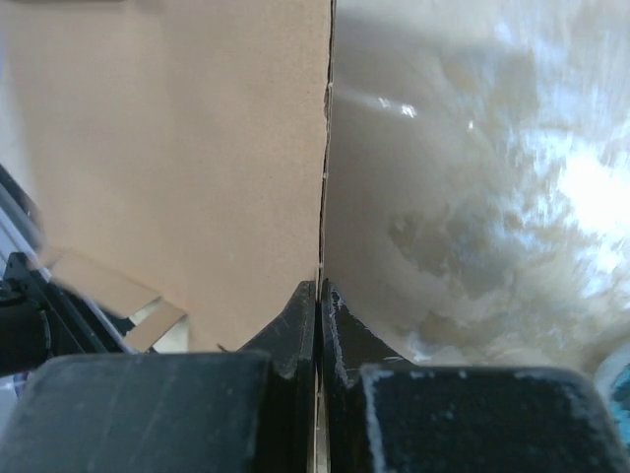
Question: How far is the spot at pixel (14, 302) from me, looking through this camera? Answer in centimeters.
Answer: 37.2

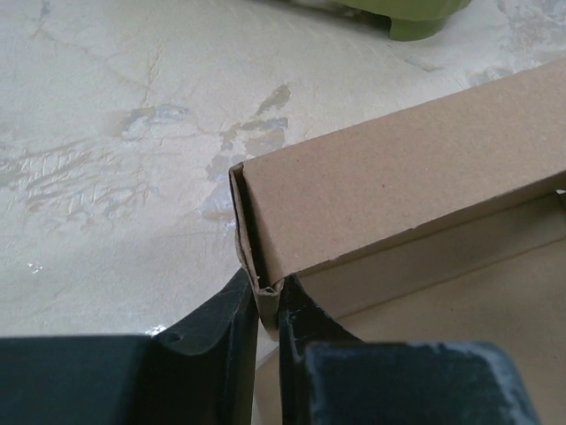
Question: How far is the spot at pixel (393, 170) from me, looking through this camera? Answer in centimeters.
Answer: 13.7

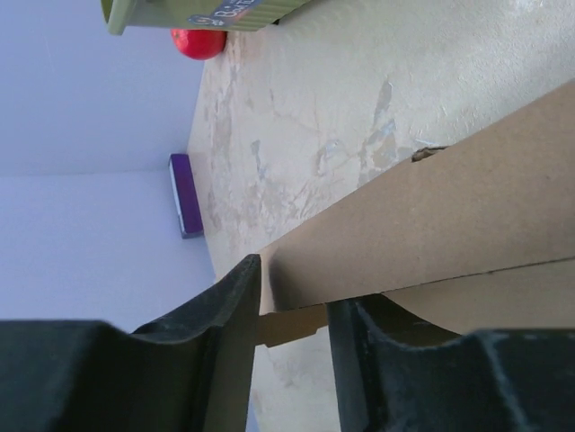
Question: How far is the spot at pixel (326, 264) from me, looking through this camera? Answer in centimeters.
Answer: 10.8

